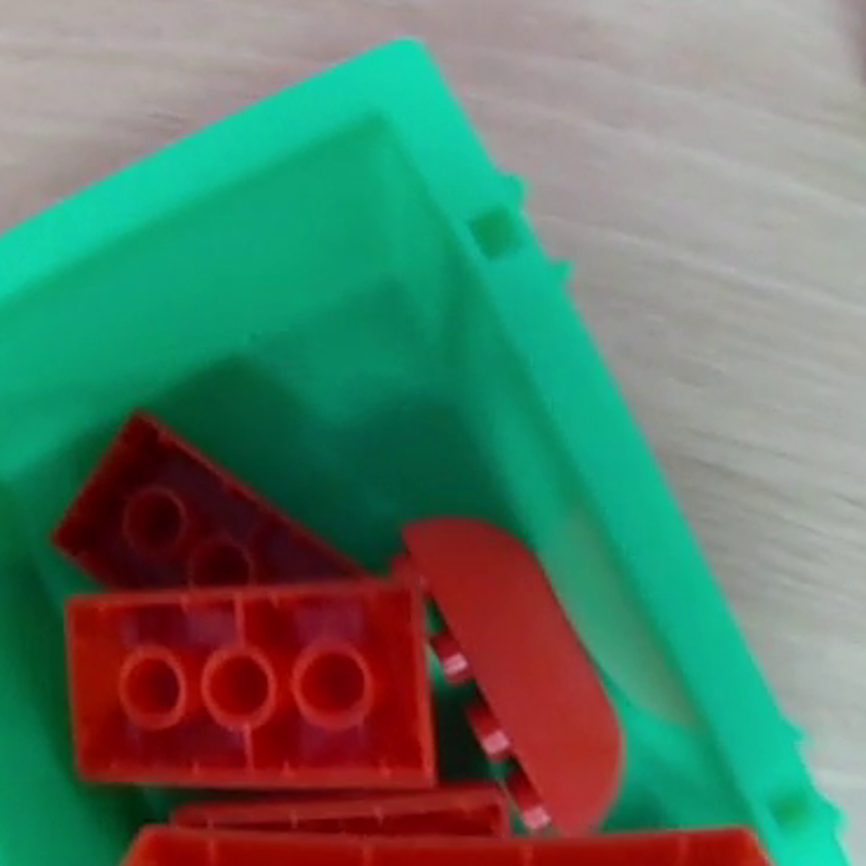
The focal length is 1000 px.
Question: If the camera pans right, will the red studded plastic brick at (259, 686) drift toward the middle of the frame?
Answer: no

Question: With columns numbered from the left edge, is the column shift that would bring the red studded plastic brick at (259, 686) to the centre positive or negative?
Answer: positive

